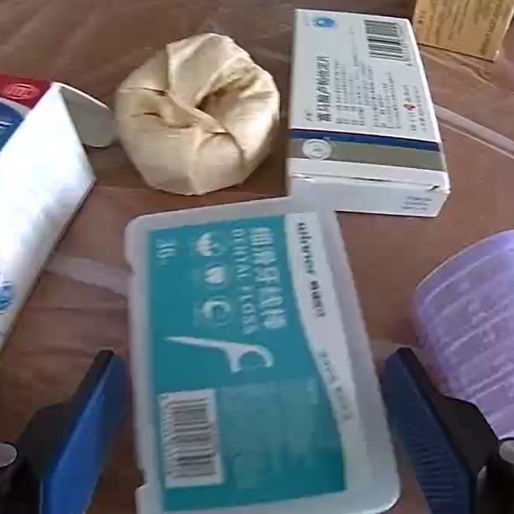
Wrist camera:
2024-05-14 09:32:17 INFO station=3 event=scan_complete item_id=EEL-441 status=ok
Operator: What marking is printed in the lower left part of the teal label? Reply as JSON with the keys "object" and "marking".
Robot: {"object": "teal label", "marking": "barcode"}
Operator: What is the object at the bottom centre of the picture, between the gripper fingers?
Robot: A case of dental floss picks
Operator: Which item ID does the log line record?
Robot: The log line records the item ID EEL-441.
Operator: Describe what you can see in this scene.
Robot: A clear plastic case with a teal dental floss label sits between two blue and black gripper fingers on a brown surface. Behind it are a twisted beige bundle and a white box with a blue and grey stripe. Another white box is at the left edge, a purple ridged object is at the right, and part of a tan box shows in the top right corner.
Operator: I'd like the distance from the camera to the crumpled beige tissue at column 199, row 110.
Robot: It's about 0.147 m away.
